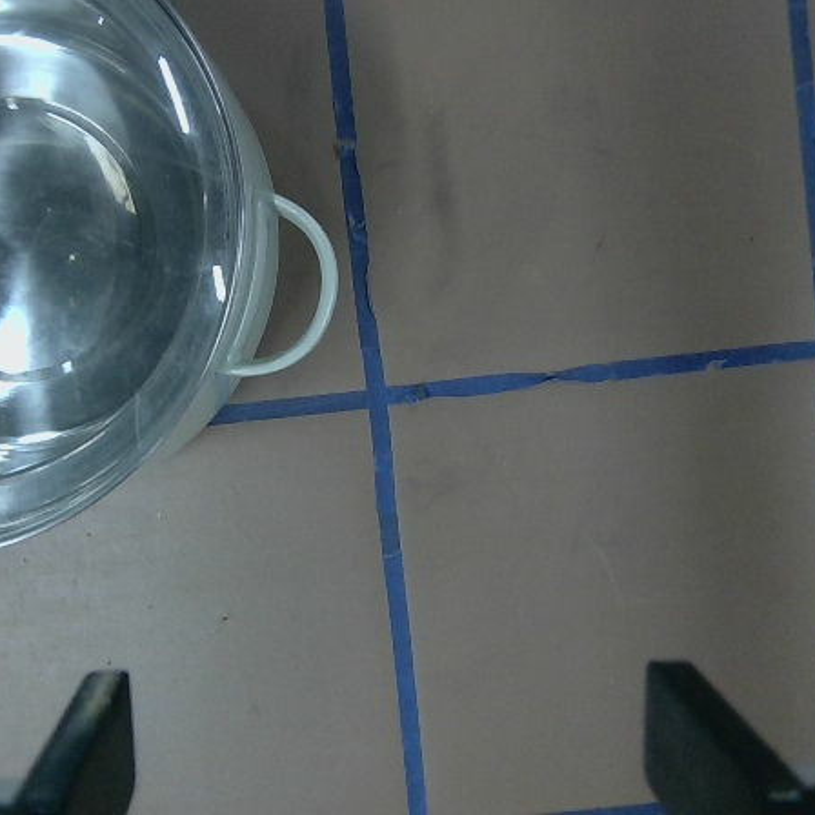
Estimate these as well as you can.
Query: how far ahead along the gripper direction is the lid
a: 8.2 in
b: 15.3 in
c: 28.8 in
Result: a
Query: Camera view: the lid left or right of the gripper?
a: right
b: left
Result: b
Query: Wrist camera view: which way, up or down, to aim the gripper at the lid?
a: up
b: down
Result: a
